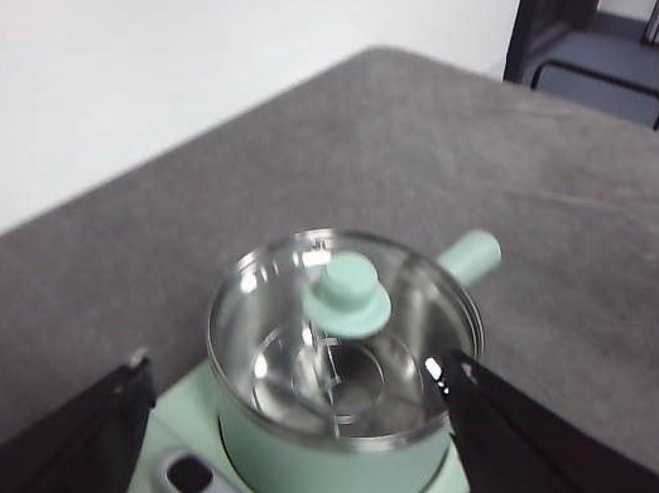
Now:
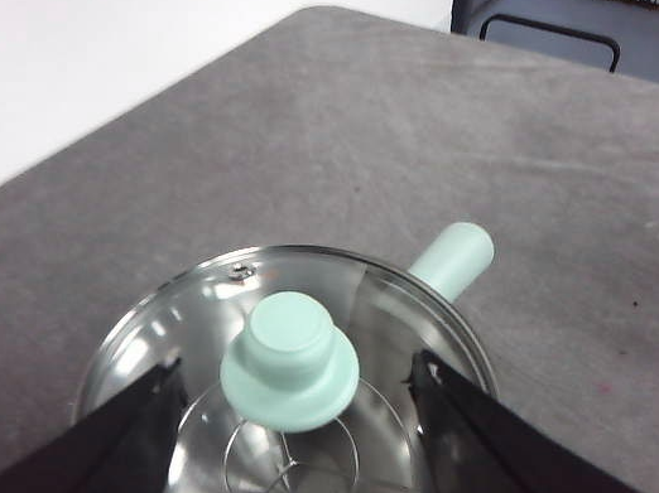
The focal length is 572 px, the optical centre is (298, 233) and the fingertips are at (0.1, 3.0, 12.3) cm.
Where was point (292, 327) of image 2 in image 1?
[353, 273]
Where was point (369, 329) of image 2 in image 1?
[401, 294]
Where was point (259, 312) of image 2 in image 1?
[333, 263]
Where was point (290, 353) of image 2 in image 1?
[350, 287]
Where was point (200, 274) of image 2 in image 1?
[293, 242]
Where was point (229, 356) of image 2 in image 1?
[309, 291]
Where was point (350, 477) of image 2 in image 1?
[374, 394]
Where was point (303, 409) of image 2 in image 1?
[352, 324]
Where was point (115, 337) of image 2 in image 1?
[240, 271]
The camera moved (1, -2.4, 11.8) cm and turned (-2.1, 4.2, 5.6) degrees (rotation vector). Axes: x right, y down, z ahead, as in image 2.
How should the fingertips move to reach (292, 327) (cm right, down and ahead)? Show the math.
Same point in image 1: (353, 273)
Lens distortion: small
Corrected for the turn = (353, 273) rotated by (2.1, -4.2, -5.6) degrees = (313, 248)
Parallax in y = 248 − 327 = -79 px
Pixels from centre = 248 − 233 = 15 px
Depth = (focal length × move down − pixels from centre × move ahead) / parallax = (572 × (-2.4) − 15 × 11.8) / (-79) = (-1372.8 − 177) / (-79) = -1549.8 / (-79) = 19.6 cm
Right of the camera = (x − centre x) × depth / focal length = (292 − 298) × 19.6 / 572 = -0.2 cm
Down from the camera = (y − centre y) × depth / focal length = (327 − 233) × 19.6 / 572 = 3.2 cm
From the fingertips = (right, down, depth) − fingertips = (-0.2, 3.2, 19.6) − (0.1, 3.0, 12.3) = (-0.3, 0.2, 7.3) cm
Would the fingertips close on that exact spot? no
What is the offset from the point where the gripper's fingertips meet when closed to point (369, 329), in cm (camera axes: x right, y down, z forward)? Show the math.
Same point in image 1: (401, 294)
Lens distortion: small
Corrected for the turn = (401, 294) rotated by (2.1, -4.2, -5.6) degrees = (362, 264)
Parallax in y = 264 − 329 = -65 px
Pixels from centre = 264 − 233 = 31 px
Depth = (focal length × move down − pixels from centre × move ahead) / parallax = (572 × (-2.4) − 31 × 11.8) / (-65) = (-1372.8 − 365.8) / (-65) = -1738.6 / (-65) = 26.7 cm
Right of the camera = (x − centre x) × depth / focal length = (369 − 298) × 26.7 / 572 = 3.3 cm
Down from the camera = (y − centre y) × depth / focal length = (329 − 233) × 26.7 / 572 = 4.5 cm
From the fingertips = (right, down, depth) − fingertips = (3.3, 4.5, 26.7) − (0.1, 3.0, 12.3) = (3.2, 1.5, 14.4) cm
Would the fingertips close on that exact spot? no
